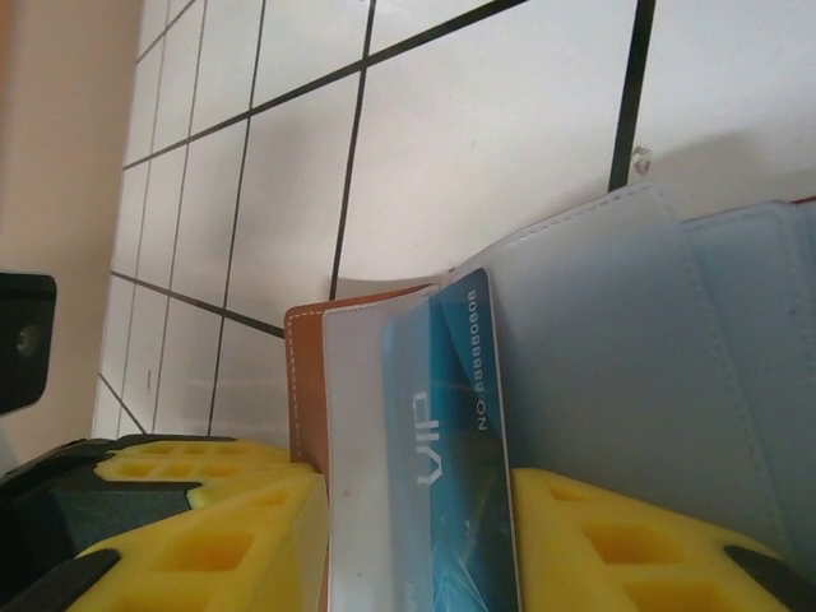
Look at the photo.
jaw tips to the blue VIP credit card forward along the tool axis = 7 millimetres
